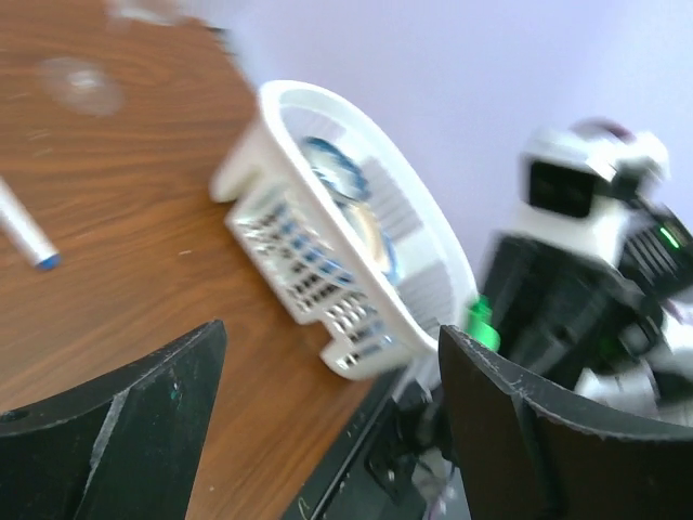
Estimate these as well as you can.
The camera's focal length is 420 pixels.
Operator: Distance between end-effector fingertips and the basket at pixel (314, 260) (centimetres)? Leave out the unit.
Robot: 35.9
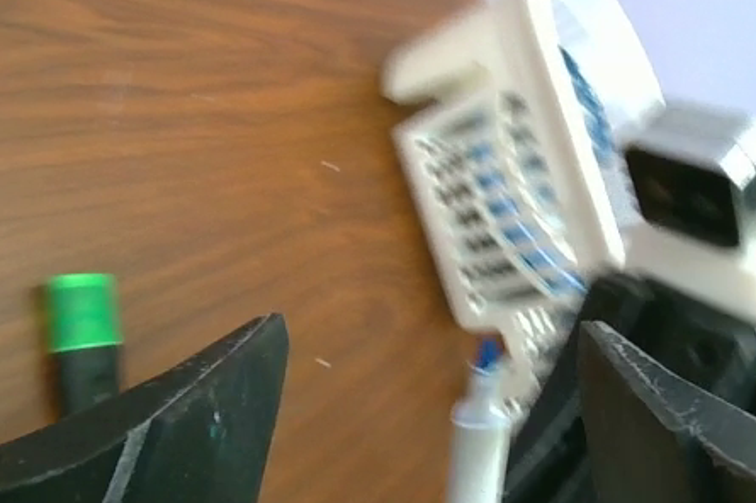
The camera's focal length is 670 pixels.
Operator: Distance between end-effector fingertips and the black marker (centimetres)? Leave out the unit.
Robot: 20.2
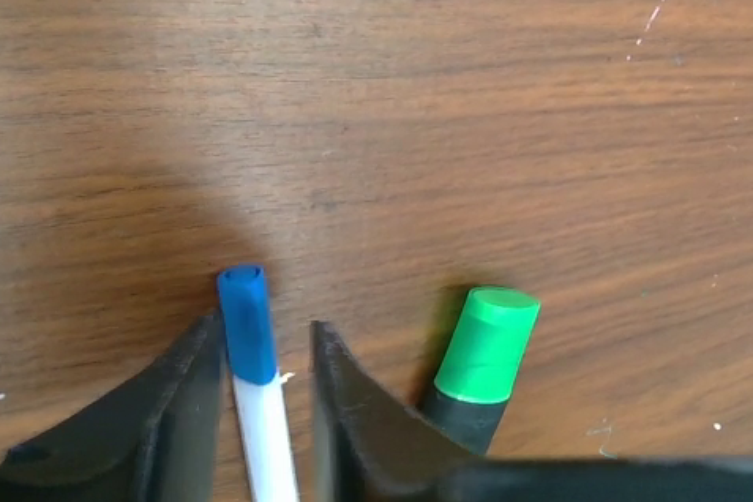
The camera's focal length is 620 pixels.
Operator: Distance between end-effector fingertips and the blue cap at pixel (245, 319) (centimetres)? Leave out the unit.
Robot: 1.0
